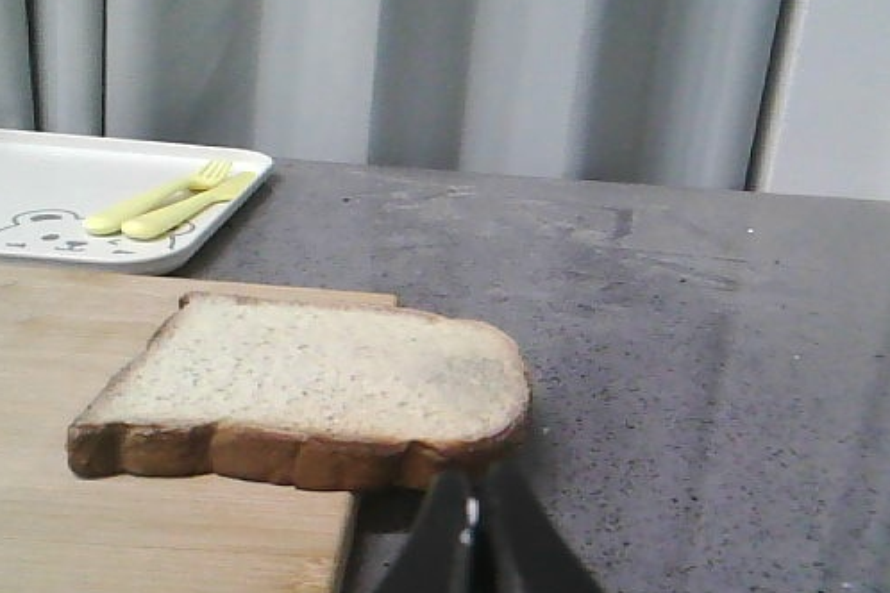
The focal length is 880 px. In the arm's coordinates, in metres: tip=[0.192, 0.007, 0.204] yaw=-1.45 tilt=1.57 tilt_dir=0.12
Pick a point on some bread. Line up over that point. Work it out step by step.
Bread: at (319, 392)
Where the gripper would land: below the picture
Gap right in the picture: about -0.053 m
Gap up in the picture: about 0.164 m
Picture right, in the arm's axes = (cos(yaw), sin(yaw)) = (cos(-1.45), sin(-1.45)) = (0.121, -0.993)
Picture up, in the arm's axes = (-sin(yaw), cos(yaw)) = (0.993, 0.121)
Move = gap right * picture right + gap up * picture up = -0.053 * (0.121, -0.993) + 0.164 * (0.993, 0.121) = (0.156, 0.072) m
New position = tip + move = (0.192, 0.007) + (0.156, 0.072) = (0.348, 0.079) m
Length of the move = sqrt(0.156^2 + 0.072^2) = 0.172 m
Lined up before the move (within 0.02 m)? 0.172 >= 0.02, so no
